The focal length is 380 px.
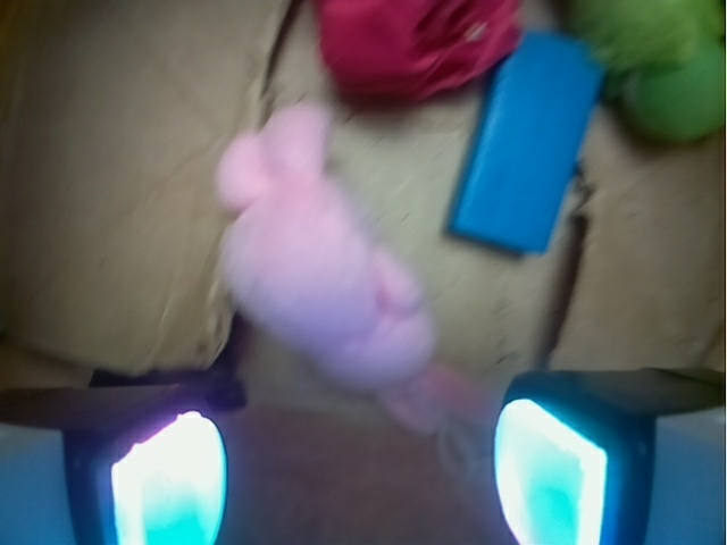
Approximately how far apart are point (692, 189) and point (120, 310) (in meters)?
0.19

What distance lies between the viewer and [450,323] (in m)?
0.11

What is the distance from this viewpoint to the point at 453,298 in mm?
112

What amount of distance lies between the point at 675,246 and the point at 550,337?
0.05m

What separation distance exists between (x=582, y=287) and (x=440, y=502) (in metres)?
0.08

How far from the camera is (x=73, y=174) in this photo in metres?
0.11

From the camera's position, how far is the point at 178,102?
108 millimetres

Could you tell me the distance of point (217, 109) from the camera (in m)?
0.11

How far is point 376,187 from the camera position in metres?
0.11

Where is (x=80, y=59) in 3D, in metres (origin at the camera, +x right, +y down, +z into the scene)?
(-0.082, -0.067, 0.107)

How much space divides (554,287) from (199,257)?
107mm

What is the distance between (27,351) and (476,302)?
0.14 meters

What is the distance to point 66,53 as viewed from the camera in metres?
0.11

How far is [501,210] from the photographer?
10.2 centimetres

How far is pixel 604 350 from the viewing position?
0.366ft

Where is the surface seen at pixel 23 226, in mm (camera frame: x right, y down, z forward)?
(-99, -16, 108)

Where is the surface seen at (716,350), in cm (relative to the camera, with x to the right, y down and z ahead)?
(12.5, 2.4, 11.3)
